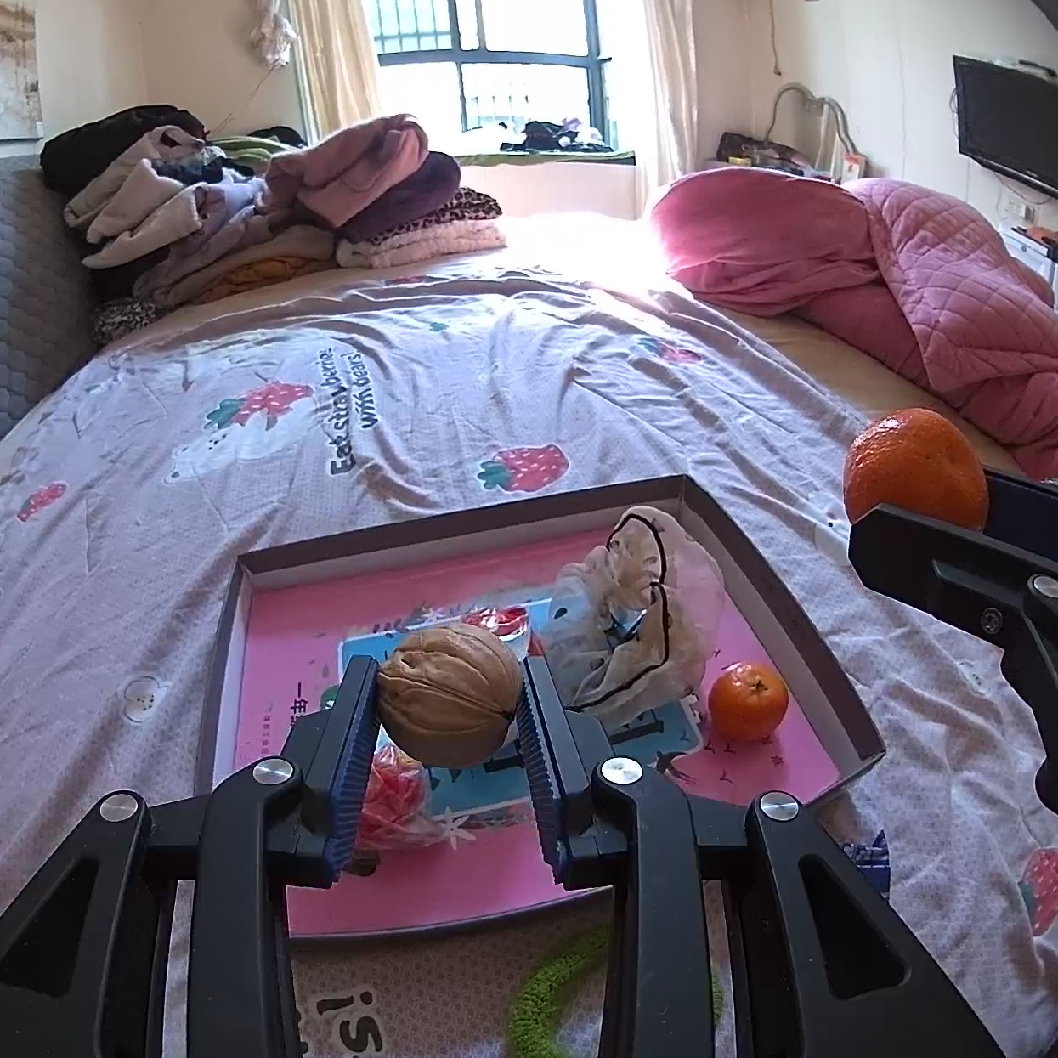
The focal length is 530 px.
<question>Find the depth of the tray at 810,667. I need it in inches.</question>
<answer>8.6</answer>
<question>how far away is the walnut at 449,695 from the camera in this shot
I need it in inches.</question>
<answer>3.9</answer>
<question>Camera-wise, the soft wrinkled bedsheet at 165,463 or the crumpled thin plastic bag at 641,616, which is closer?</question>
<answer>crumpled thin plastic bag</answer>
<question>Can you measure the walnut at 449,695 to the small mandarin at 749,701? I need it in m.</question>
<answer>0.169</answer>
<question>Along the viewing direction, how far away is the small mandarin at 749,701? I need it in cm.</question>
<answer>19.7</answer>
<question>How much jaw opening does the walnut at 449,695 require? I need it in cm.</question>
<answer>2.8</answer>
